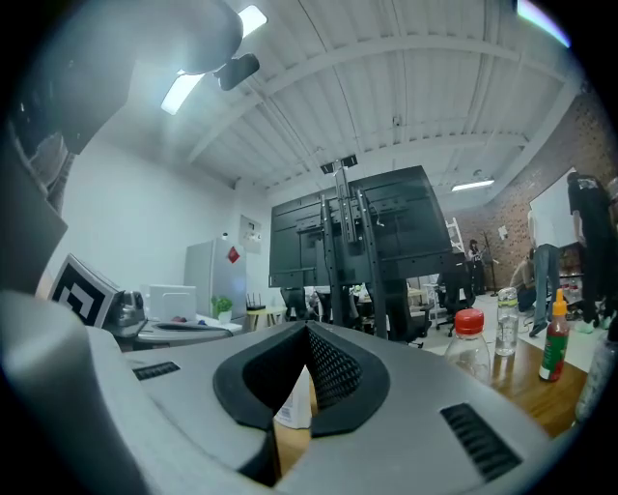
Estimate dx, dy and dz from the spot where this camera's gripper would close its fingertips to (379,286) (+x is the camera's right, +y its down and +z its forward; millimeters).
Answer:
(335, 124, 523)

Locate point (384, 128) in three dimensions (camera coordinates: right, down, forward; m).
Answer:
(1.086, -1.698, 1.595)

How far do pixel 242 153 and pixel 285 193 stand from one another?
49.60 inches

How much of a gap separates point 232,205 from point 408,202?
8.283 ft

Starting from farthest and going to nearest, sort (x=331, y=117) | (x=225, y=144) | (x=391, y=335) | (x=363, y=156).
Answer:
(x=363, y=156) > (x=225, y=144) > (x=331, y=117) > (x=391, y=335)

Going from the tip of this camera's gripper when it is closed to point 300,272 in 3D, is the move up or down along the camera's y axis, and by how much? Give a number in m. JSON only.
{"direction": "down", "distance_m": 0.103}

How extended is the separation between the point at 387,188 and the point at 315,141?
1624 millimetres

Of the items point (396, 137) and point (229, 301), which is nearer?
point (229, 301)

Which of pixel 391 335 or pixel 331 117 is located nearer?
pixel 391 335

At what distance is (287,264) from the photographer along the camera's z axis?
1.036 metres

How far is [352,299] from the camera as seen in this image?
1.895 m

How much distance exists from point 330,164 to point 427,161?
2562 mm

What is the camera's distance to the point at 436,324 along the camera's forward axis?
77.01 inches

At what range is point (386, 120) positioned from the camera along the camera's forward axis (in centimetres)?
147.2

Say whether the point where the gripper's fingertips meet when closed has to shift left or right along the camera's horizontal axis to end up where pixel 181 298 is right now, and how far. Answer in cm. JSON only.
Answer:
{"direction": "left", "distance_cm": 78.5}

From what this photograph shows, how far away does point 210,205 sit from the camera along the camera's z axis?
1.976m

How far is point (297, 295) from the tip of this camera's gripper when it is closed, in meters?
2.506

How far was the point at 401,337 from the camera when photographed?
1.140 meters

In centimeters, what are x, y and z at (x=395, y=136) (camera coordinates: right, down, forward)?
(132.0, -168.3, 171.1)

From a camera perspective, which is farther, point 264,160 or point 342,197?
point 264,160

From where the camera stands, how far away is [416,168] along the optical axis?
0.789m

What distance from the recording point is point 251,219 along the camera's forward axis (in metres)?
2.457

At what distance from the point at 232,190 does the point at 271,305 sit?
7.137 feet

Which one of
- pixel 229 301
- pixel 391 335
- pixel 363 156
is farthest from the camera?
pixel 363 156

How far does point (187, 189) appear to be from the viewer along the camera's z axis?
1.662m

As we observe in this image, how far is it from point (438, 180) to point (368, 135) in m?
2.209

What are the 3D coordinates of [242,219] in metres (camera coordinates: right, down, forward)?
(-1.071, -0.465, 2.281)
